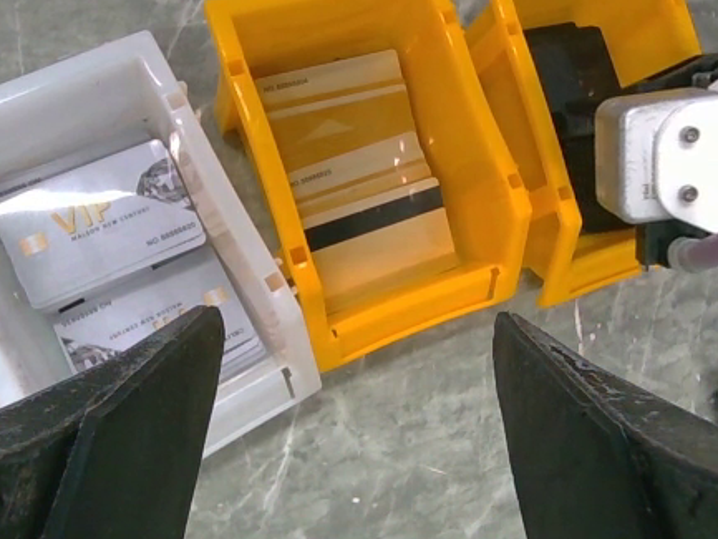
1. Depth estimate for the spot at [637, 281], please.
approximately 0.418 m
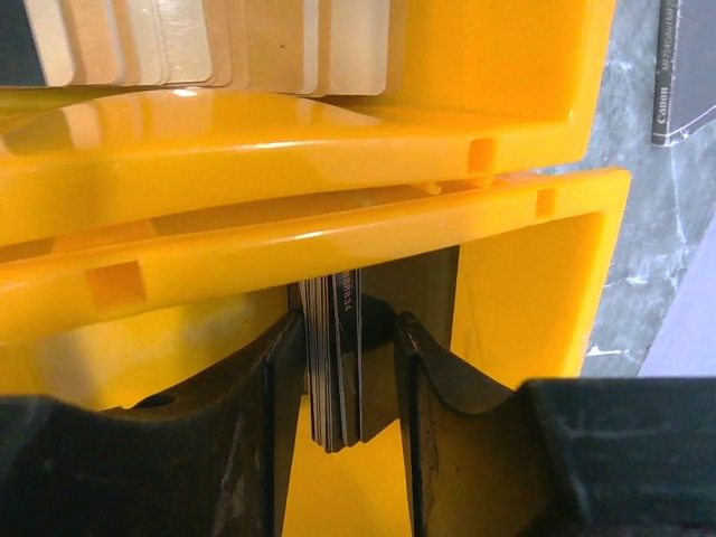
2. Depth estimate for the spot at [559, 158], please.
approximately 0.099 m
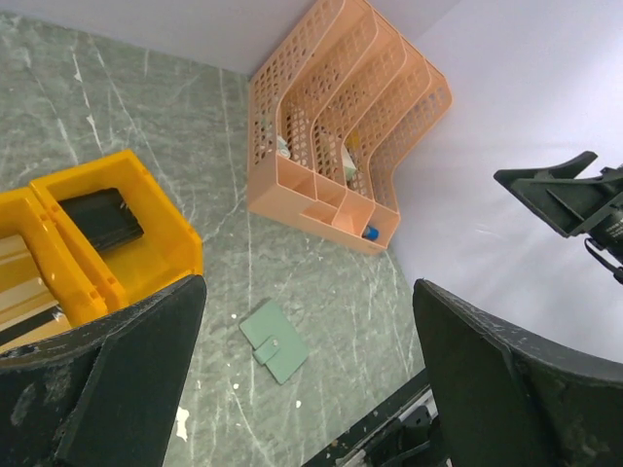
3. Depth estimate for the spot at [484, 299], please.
approximately 0.816 m
